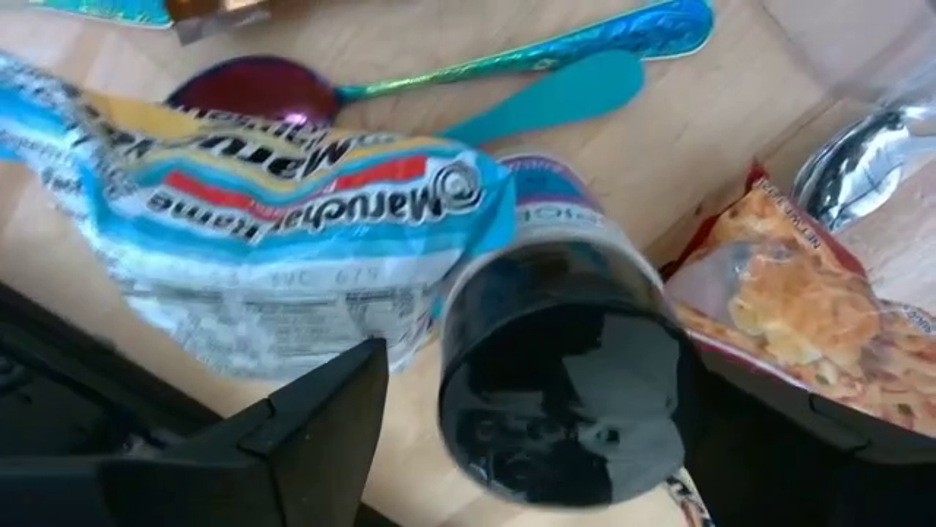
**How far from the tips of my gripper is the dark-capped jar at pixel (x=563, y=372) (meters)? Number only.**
0.035

